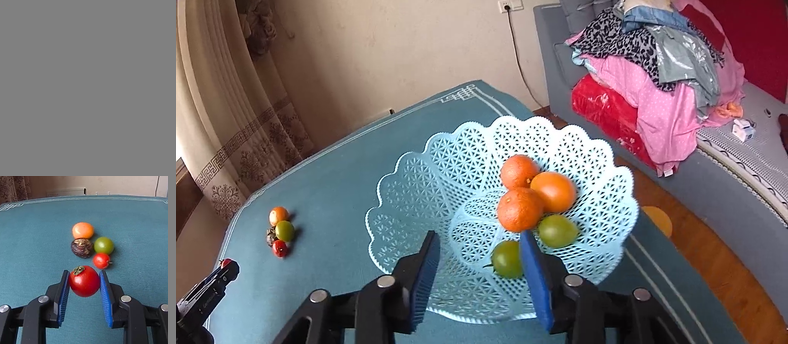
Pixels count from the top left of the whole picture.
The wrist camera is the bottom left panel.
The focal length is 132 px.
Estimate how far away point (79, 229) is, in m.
0.252
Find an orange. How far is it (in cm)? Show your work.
Pixel: (83, 230)
Edge pixels: (72, 230), (94, 230)
Span in pixels = 94 - 72 = 22 px
Physical span ~ 4.4 cm
Depth = focal length * physical span / span in pixels = 132 * 4.4 / 22 = 26.4 cm
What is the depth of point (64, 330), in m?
0.137
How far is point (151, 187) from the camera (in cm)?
139.2
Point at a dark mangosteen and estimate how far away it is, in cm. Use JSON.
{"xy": [82, 248], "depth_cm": 22.7}
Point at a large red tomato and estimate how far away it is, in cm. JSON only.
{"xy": [84, 282], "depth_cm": 10.7}
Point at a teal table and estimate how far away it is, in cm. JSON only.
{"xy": [10, 251], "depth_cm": 23.7}
